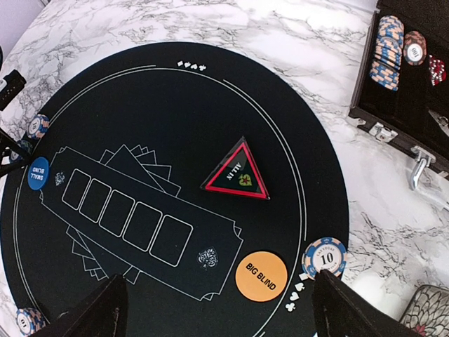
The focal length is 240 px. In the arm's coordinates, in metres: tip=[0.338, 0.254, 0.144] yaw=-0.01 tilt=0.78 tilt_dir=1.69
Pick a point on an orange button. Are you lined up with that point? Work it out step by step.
Orange button: pixel (261, 274)
Spot straight below the gripper: (238, 264)
Gap right in the image ≈ 0.022 m
Gap up in the image ≈ -0.010 m
Image right, in the arm's axes = (cos(yaw), sin(yaw)) = (cos(-0.01), sin(-0.01)) = (1.000, -0.010)
Image up, in the arm's axes = (-sin(yaw), cos(yaw)) = (0.010, 1.000)
Move = gap right × image right + gap up × image up = 0.022 × (1.000, -0.010) + (-0.010) × (0.010, 1.000) = (0.022, -0.010) m
Goal = tip + move = (0.338, 0.254) + (0.022, -0.010) = (0.360, 0.244) m
Distance to move = √(0.022² + (-0.010)²) = 0.024 m
Lined up (within 0.02 m)? 0.024 ≥ 0.02, so no
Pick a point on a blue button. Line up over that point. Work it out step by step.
Blue button: pixel (39, 168)
Spot straight below the gripper: (238, 264)
Gap right in the image ≈ -0.275 m
Gap up in the image ≈ 0.107 m
Image right, in the arm's axes = (cos(yaw), sin(yaw)) = (cos(-0.01), sin(-0.01)) = (1.000, -0.010)
Image up, in the arm's axes = (-sin(yaw), cos(yaw)) = (0.010, 1.000)
Move = gap right × image right + gap up × image up = -0.275 × (1.000, -0.010) + 0.107 × (0.010, 1.000) = (-0.274, 0.110) m
Goal = tip + move = (0.338, 0.254) + (-0.274, 0.110) = (0.064, 0.364) m
Distance to move = √((-0.274)² + 0.110²) = 0.295 m
Lined up already (within 0.02 m)? 0.295 ≥ 0.02, so no
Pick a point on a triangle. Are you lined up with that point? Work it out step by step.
Triangle: pixel (236, 175)
Spot straight below the gripper: (238, 264)
Gap right in the image ≈ 0.000 m
Gap up in the image ≈ 0.086 m
Image right, in the arm's axes = (cos(yaw), sin(yaw)) = (cos(-0.01), sin(-0.01)) = (1.000, -0.010)
Image up, in the arm's axes = (-sin(yaw), cos(yaw)) = (0.010, 1.000)
Move = gap right × image right + gap up × image up = 0.000 × (1.000, -0.010) + 0.086 × (0.010, 1.000) = (0.001, 0.086) m
Goal = tip + move = (0.338, 0.254) + (0.001, 0.086) = (0.339, 0.340) m
Distance to move = √(0.001² + 0.086²) = 0.086 m
Lined up (within 0.02 m)? 0.086 ≥ 0.02, so no
